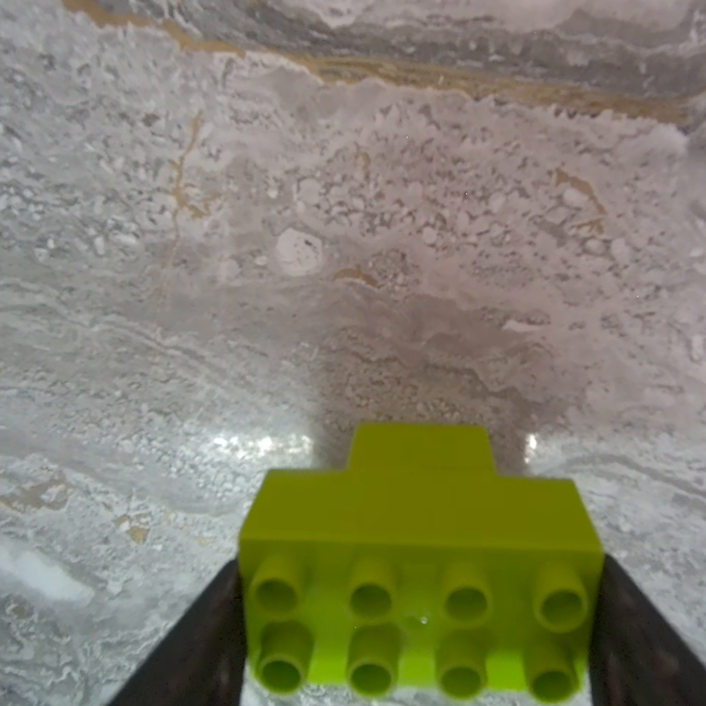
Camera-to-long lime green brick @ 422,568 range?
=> 3.3 inches.
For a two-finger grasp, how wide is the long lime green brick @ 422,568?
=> 2.5 inches.
